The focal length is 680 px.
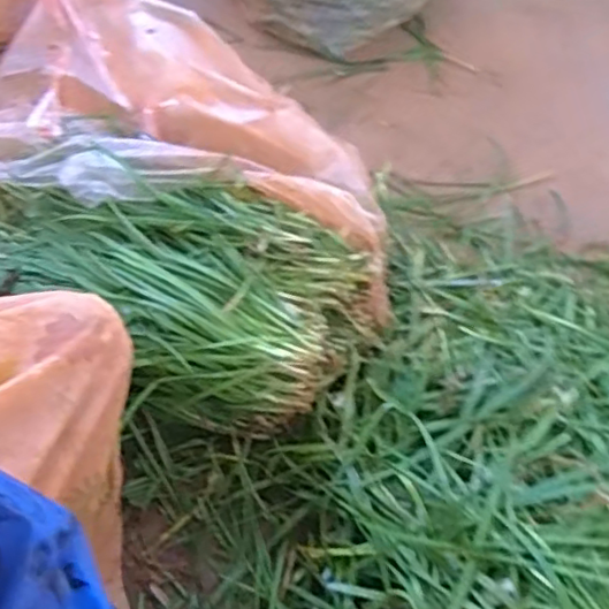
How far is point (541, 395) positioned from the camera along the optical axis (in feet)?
2.627

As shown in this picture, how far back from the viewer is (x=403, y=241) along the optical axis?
41.47 inches

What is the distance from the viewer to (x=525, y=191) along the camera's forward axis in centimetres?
115.7

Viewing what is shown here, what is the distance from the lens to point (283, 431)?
0.854 m

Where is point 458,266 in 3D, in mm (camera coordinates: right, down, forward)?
(219, -54, 1033)

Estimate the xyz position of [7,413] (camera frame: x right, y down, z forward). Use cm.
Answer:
(-20.3, 7.5, 44.3)

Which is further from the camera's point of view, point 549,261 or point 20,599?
point 549,261

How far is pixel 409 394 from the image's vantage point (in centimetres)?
86.7

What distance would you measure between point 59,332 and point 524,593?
0.491m

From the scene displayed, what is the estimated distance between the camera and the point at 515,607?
65.7 centimetres

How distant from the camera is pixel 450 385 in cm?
85.2

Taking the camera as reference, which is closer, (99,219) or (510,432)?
(510,432)

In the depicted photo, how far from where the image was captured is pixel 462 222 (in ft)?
3.647

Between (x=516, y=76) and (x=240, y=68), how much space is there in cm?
56.3

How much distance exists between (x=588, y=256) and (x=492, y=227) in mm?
150

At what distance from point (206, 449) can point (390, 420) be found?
235 mm

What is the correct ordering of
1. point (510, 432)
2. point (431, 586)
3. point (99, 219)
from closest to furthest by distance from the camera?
point (431, 586) < point (510, 432) < point (99, 219)

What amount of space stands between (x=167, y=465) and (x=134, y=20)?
2.183 ft

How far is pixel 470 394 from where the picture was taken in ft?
2.747

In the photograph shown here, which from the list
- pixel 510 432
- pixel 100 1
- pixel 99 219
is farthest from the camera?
pixel 100 1

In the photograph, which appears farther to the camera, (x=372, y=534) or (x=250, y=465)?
(x=250, y=465)

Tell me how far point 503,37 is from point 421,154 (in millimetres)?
337

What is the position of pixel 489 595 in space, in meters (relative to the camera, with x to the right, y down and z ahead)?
(0.172, 0.278, 0.670)
